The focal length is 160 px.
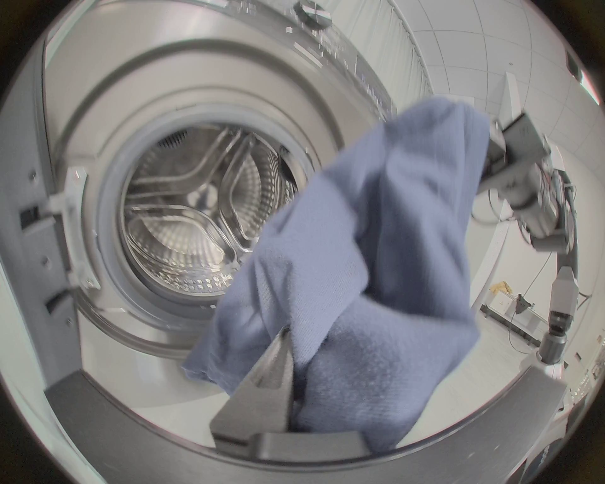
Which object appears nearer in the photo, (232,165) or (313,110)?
(313,110)

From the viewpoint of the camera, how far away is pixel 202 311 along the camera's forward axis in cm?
25.5

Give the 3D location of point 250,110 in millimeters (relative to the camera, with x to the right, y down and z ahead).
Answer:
(-57, -145, 147)

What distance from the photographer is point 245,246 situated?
55.9 centimetres

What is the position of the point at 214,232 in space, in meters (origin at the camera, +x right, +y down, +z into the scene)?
(-0.266, -0.027, 0.467)

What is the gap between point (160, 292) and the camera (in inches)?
8.42

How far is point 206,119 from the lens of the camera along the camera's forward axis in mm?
125

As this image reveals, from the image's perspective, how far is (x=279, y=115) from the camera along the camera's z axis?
17.4 cm

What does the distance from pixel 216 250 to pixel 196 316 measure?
0.29 metres

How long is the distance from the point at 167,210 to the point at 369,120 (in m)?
0.52

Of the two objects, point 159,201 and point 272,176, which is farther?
point 272,176

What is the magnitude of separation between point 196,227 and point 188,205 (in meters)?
0.07

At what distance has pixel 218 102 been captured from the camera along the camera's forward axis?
12.5 cm

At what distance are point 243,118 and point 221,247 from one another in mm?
431

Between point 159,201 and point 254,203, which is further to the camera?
point 254,203

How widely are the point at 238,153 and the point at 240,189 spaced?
0.11 m

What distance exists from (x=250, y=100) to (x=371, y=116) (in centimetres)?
22.9

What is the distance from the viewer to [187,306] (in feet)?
0.80

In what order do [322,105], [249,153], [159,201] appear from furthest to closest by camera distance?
[249,153]
[159,201]
[322,105]

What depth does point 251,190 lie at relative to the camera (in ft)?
1.72

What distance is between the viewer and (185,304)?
242 millimetres

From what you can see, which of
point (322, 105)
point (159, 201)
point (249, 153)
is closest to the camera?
point (322, 105)

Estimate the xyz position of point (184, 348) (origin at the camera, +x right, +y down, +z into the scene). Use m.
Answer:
(-0.201, 0.185, 0.212)
